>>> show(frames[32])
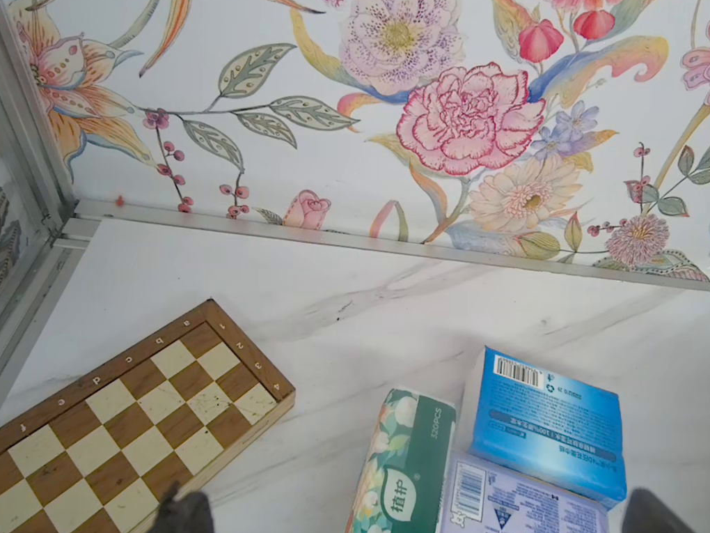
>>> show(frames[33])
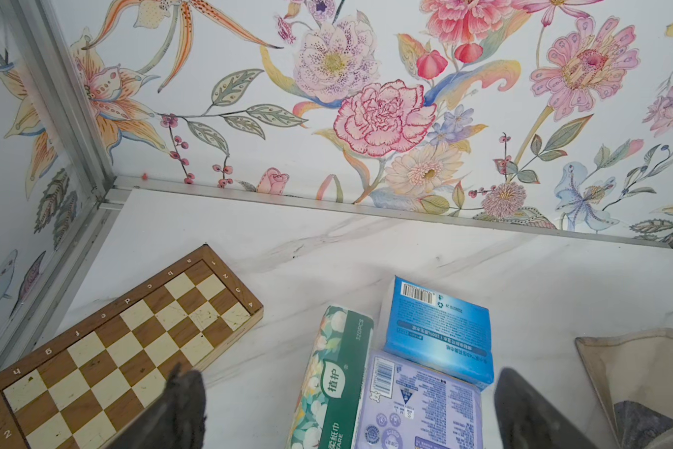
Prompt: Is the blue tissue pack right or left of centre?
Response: Right.

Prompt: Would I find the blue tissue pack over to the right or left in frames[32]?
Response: Right.

